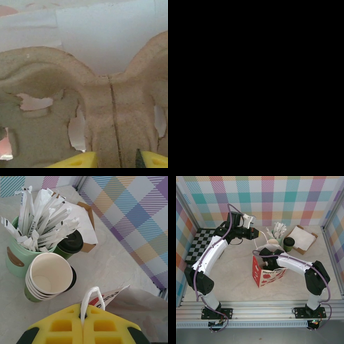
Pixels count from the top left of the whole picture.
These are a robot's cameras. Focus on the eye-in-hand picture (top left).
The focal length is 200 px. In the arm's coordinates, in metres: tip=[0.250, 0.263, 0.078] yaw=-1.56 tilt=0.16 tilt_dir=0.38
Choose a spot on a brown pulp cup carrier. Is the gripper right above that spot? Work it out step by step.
Brown pulp cup carrier: at (106, 100)
Going straight down, the gripper lands at: (117, 159)
Error right in the picture ≈ -0.005 m
Error up in the picture ≈ 0.027 m
Picture right, in the arm's axes = (cos(yaw), sin(yaw)) = (cos(-1.56), sin(-1.56)) = (0.011, -1.000)
Picture up, in the arm's axes = (-sin(yaw), cos(yaw)) = (1.000, 0.011)
Move = error right × picture right + error up × picture up = -0.005 × (0.011, -1.000) + 0.027 × (1.000, 0.011) = (0.027, 0.005) m
New position = tip + move = (0.250, 0.263) + (0.027, 0.005) = (0.277, 0.268) m
Length of the move = √(0.027² + 0.005²) = 0.027 m
Lined up (within 0.02 m)? 0.027 ≥ 0.02, so no
